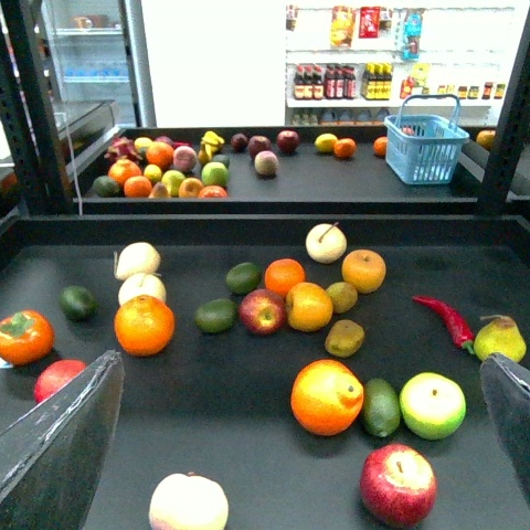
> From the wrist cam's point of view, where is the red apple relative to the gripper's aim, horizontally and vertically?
13.3 cm to the right, then 36.1 cm down.
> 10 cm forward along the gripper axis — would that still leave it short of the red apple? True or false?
True.
